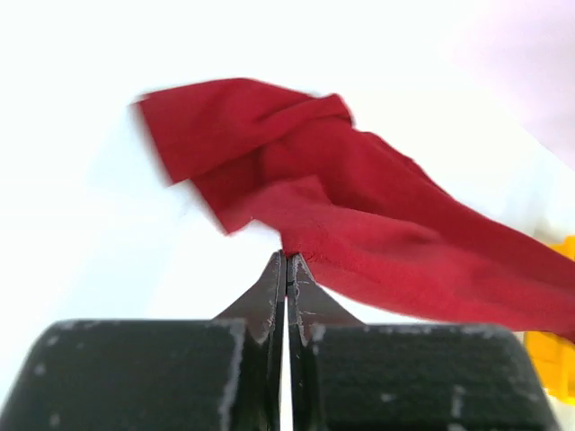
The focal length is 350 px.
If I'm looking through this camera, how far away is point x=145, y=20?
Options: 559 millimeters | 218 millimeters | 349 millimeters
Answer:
349 millimeters
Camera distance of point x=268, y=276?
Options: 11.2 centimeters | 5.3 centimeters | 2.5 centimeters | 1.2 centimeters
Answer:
11.2 centimeters
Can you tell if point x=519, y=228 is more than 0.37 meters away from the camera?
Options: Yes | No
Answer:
Yes
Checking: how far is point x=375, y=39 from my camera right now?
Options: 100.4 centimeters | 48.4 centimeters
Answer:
48.4 centimeters
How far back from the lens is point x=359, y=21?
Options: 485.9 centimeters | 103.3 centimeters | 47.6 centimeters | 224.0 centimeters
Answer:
47.6 centimeters
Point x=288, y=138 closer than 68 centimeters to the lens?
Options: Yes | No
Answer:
Yes
